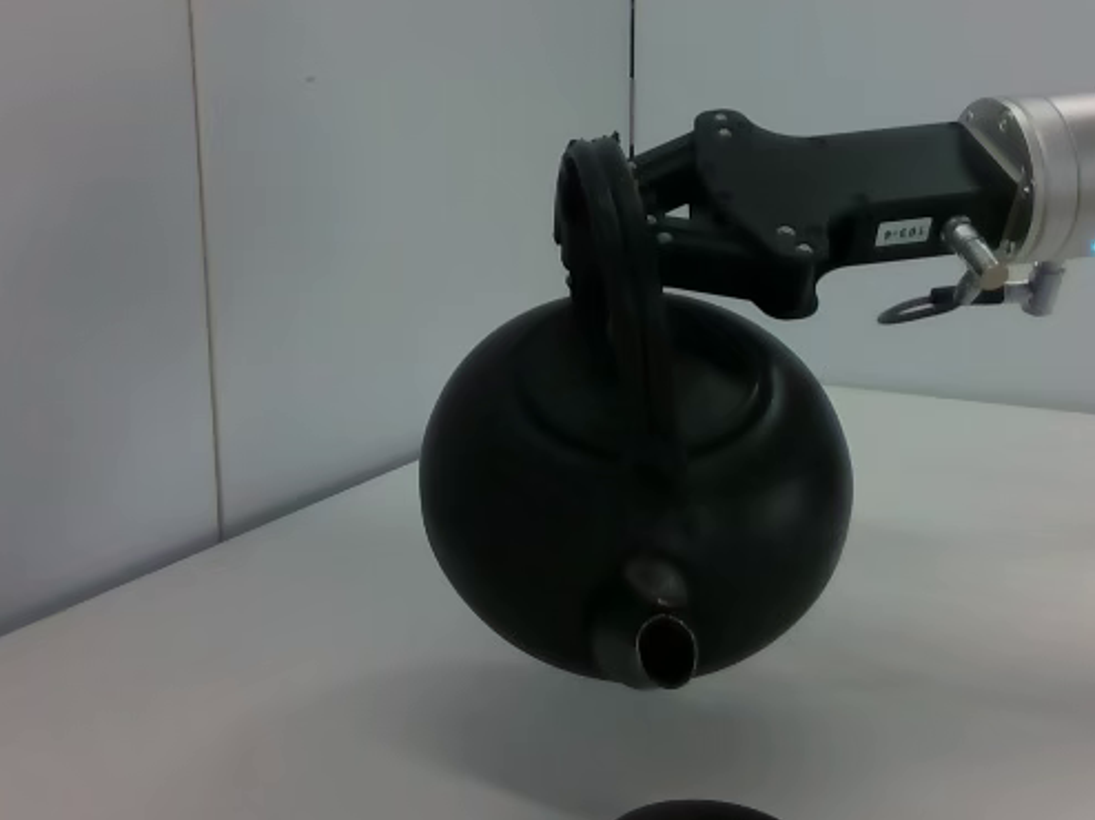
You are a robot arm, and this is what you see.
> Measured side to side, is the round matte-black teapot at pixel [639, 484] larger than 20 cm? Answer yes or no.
No.
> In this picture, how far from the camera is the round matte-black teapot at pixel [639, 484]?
Approximately 35.5 cm.
